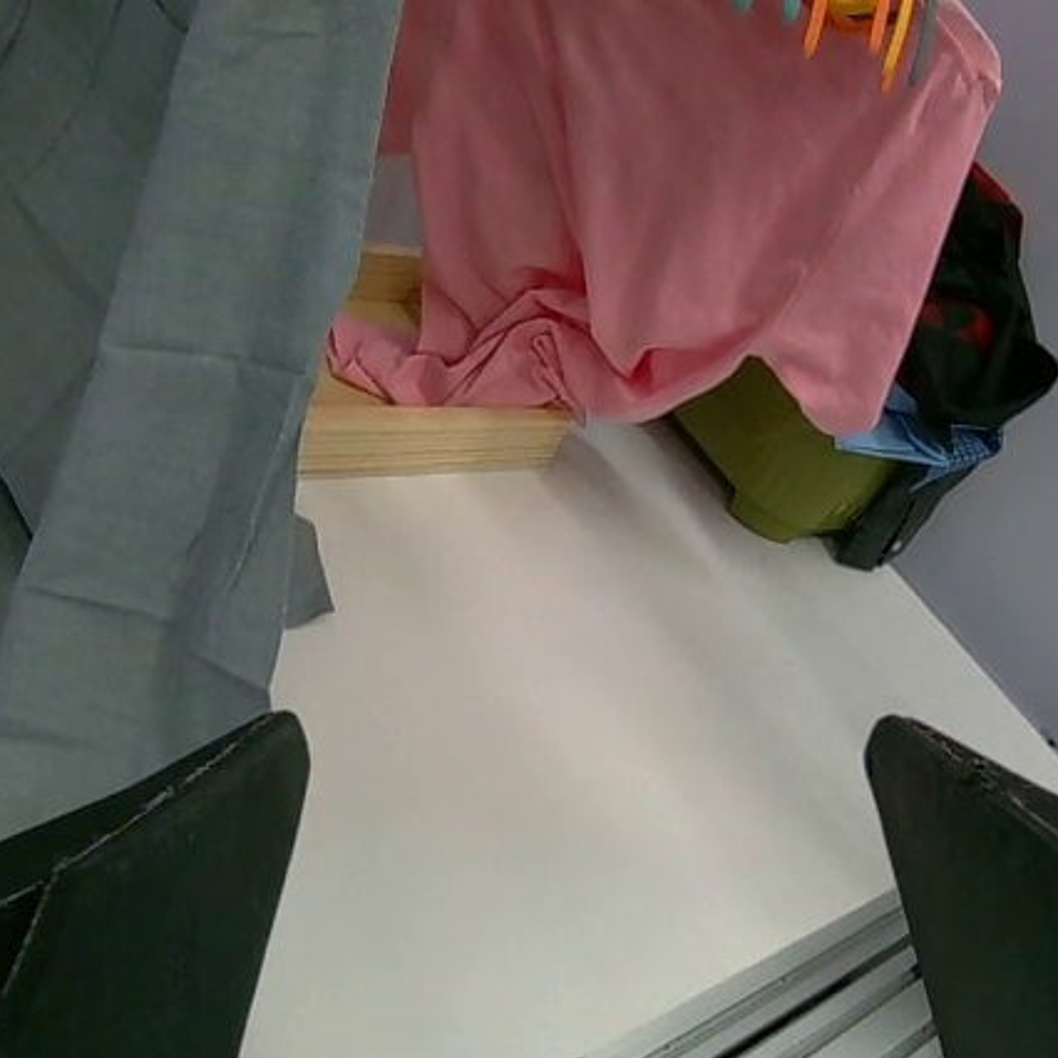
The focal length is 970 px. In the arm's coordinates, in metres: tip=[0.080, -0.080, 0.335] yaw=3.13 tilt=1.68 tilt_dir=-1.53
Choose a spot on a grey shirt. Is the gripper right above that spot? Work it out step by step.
Grey shirt: at (88, 209)
Spot straight below the gripper: below the picture
Error right in the picture ≈ -0.193 m
Error up in the picture ≈ 0.347 m
Picture right, in the arm's axes = (cos(yaw), sin(yaw)) = (cos(3.13), sin(3.13)) = (-1.000, 0.012)
Picture up, in the arm's axes = (-sin(yaw), cos(yaw)) = (-0.012, -1.000)
Move = error right * picture right + error up * picture up = -0.193 * (-1.000, 0.012) + 0.347 * (-0.012, -1.000) = (0.189, -0.349) m
Goal = tip + move = (0.080, -0.080) + (0.189, -0.349) = (0.269, -0.429) m
Length of the move = sqrt(0.189^2 + (-0.349)^2) = 0.397 m
Lined up (within 0.02 m)? 0.397 >= 0.02, so no
